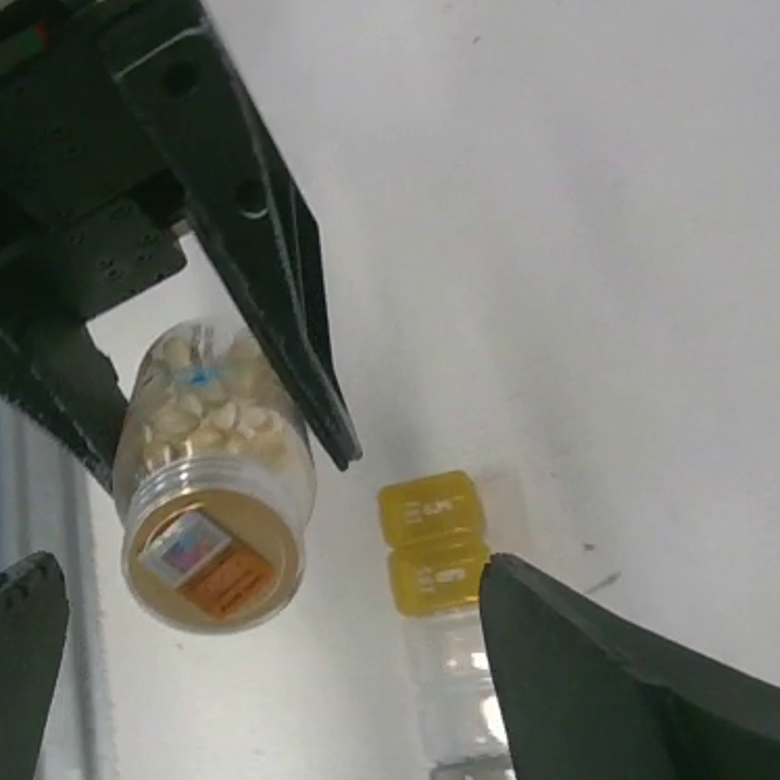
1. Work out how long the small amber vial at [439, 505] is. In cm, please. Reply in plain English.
Maybe 4.2 centimetres.
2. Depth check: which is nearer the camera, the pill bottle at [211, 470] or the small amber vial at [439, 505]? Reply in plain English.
That's the pill bottle.
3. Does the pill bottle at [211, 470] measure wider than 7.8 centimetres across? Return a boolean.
false
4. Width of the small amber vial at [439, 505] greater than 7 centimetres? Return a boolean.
false
